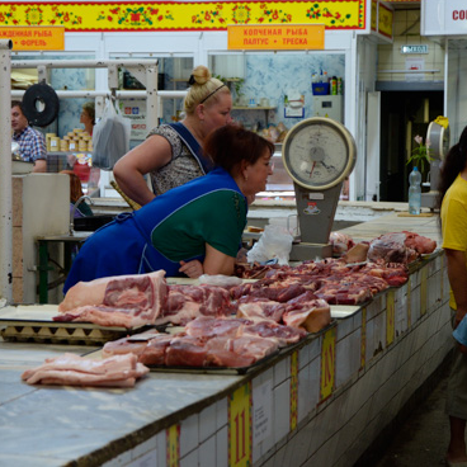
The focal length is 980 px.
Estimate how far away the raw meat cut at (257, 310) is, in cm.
310.7
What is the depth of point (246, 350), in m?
2.533
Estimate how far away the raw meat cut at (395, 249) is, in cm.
488.3
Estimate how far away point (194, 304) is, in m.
3.176
